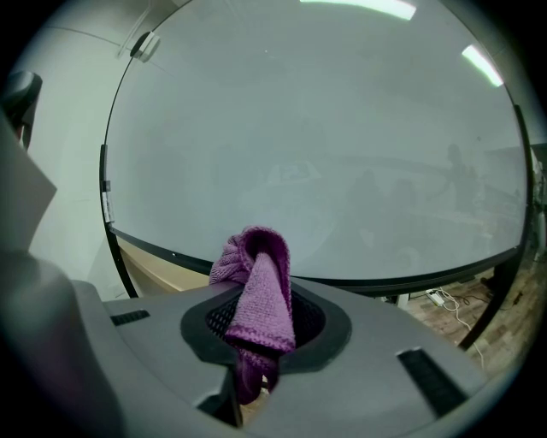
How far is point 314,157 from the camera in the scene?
21.2 cm

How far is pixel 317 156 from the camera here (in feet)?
0.690

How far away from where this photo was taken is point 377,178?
19.1 cm

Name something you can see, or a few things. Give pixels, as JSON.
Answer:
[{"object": "purple cloth", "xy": [253, 299]}]
